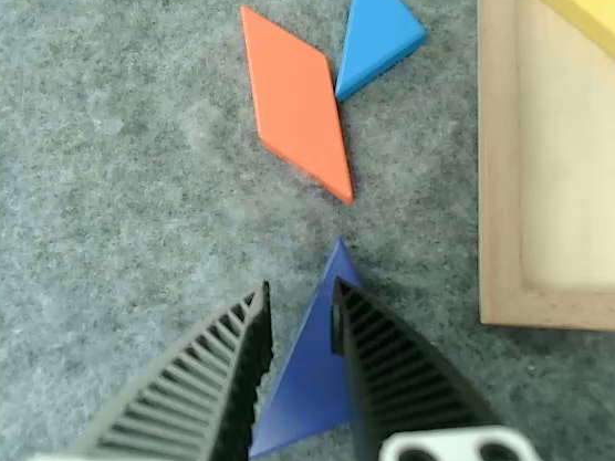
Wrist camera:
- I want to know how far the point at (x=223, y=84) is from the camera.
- Looks like 17.0 centimeters.
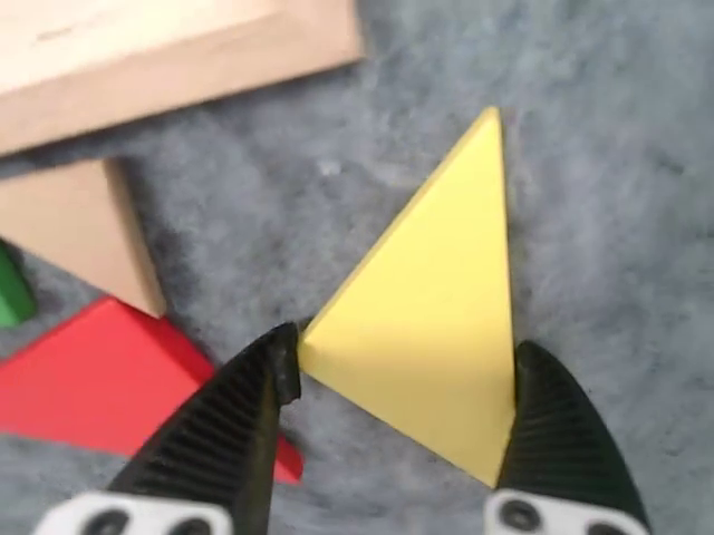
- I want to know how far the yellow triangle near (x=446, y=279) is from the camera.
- Looks like 10.2 centimeters.
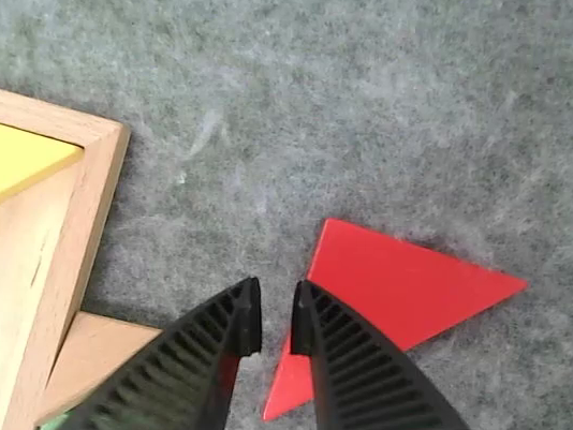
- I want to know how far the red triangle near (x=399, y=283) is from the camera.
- Looks like 15.4 centimeters.
